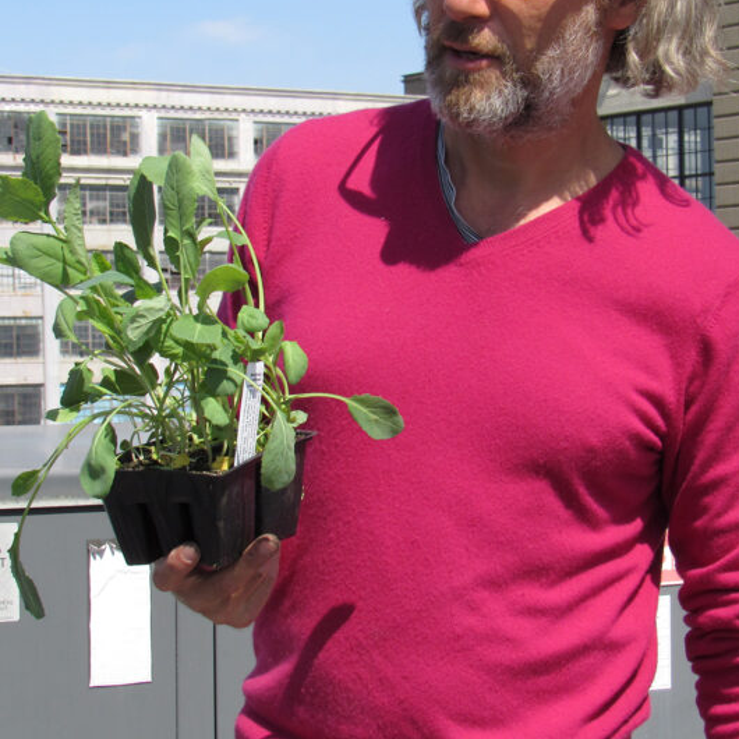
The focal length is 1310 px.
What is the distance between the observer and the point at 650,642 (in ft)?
5.58

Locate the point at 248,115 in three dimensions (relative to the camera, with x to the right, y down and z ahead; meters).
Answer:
(-6.00, -12.69, 65.45)

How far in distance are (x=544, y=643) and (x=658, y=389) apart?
34 cm

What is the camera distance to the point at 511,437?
1.57 meters

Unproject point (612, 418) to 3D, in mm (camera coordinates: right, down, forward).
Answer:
(297, 60, 1583)

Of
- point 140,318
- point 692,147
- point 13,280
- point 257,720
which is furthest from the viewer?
point 13,280

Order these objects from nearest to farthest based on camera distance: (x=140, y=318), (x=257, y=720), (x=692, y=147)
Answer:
(x=140, y=318) → (x=257, y=720) → (x=692, y=147)

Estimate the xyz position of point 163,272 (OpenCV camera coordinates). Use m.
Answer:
(-0.24, -0.11, 1.55)

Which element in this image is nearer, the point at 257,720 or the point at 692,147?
the point at 257,720

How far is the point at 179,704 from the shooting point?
8.53 ft

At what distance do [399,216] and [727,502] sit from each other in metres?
0.56

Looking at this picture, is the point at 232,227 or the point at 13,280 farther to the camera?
the point at 13,280

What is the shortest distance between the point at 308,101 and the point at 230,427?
6740 cm

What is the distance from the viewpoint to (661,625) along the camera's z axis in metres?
2.98

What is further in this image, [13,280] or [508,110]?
[13,280]

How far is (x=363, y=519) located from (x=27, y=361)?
58.3 meters

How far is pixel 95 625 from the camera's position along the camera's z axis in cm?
254

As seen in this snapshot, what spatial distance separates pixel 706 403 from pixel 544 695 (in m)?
0.41

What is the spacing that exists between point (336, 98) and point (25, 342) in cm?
2042

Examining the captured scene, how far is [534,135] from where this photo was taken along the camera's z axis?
1743 mm

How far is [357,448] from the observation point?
160 cm

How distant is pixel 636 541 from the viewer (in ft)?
5.50

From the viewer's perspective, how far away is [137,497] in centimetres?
147
